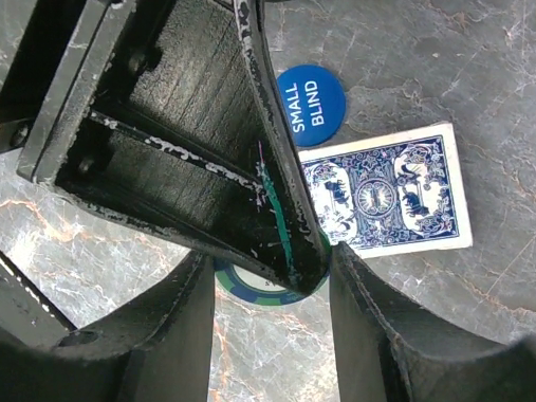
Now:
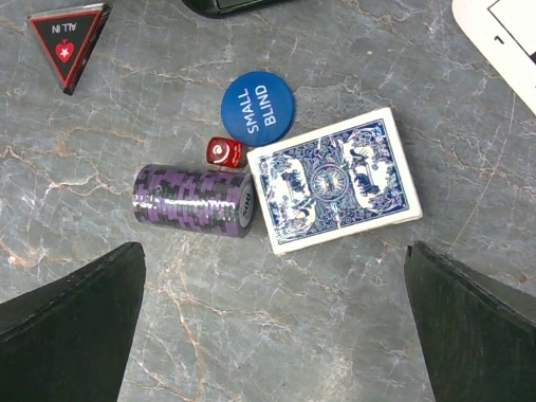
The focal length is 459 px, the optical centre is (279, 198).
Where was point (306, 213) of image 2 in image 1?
[347, 226]
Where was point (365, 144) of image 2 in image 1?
[419, 161]
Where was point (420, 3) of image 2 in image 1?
[501, 3]
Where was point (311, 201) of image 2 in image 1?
[353, 215]
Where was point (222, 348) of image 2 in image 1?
[248, 346]
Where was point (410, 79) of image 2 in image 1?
[478, 90]
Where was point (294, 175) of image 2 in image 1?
[338, 185]
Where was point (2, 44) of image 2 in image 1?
hidden
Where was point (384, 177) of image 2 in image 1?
[435, 199]
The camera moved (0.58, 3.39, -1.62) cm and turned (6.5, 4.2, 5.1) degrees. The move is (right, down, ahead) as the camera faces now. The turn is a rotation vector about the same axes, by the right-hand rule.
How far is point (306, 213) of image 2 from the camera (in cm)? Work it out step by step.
Match in image 1: (347, 226)
Lens distortion: small
Corrected for the turn = (347, 226) rotated by (-6.5, -4.2, -5.1) degrees = (318, 274)
Shift in y = 274 - 213 = 61 px
Pixels from centre = 274 - 198 = 76 px
Depth = (focal length × move down - pixels from centre × move ahead) / shift = (459 × 3.39 - 76 × (-1.62)) / 61 = (1556.01 - (-123.12)) / 61 = 1679.13 / 61 = 27.5 cm
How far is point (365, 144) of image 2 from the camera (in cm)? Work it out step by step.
Match in image 1: (419, 161)
Lens distortion: small
Corrected for the turn = (419, 161) rotated by (-6.5, -4.2, -5.1) degrees = (381, 203)
Shift in y = 203 - 144 = 59 px
Pixels from centre = 203 - 198 = 5 px
Depth = (focal length × move down - pixels from centre × move ahead) / shift = (459 × 3.39 - 5 × (-1.62)) / 59 = (1556.01 - (-8.1)) / 59 = 1564.11 / 59 = 26.5 cm
